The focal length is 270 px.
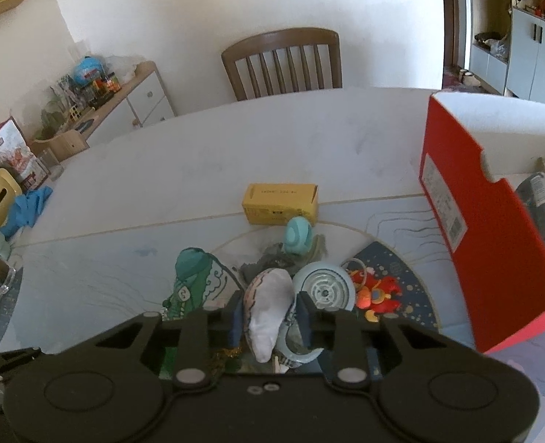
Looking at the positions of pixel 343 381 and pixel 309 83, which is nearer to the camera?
pixel 343 381

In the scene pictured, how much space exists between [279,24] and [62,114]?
0.911 m

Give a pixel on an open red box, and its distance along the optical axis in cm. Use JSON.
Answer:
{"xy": [491, 222], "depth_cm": 14.4}

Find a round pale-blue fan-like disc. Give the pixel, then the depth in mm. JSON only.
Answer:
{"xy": [326, 286], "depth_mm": 202}

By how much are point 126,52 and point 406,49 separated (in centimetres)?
125.0

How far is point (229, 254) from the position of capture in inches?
10.79

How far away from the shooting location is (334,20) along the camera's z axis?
86.8 cm

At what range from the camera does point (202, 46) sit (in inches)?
37.91

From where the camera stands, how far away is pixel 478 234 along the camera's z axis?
0.536 feet

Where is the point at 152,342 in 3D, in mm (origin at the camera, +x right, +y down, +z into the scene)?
(-37, 37, 72)

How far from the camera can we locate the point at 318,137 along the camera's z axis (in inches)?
14.85

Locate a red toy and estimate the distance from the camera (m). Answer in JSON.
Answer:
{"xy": [379, 293], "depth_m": 0.199}

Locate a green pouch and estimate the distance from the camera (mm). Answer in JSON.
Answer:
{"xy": [196, 277], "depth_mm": 193}

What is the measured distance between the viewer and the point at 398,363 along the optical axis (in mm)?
61

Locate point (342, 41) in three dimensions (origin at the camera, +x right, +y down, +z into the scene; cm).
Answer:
(29.3, -75.6, 93.7)

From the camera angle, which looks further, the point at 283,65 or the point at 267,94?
the point at 267,94

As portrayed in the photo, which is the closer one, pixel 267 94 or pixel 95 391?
pixel 95 391

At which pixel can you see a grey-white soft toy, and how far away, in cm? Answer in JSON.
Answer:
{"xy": [267, 313], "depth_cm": 12.4}

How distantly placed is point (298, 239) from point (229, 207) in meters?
0.117

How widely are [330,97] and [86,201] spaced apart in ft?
1.601

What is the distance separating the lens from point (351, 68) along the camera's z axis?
1029mm

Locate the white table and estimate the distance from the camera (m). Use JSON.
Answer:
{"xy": [205, 159], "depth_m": 0.400}

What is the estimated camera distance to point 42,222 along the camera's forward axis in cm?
43.0
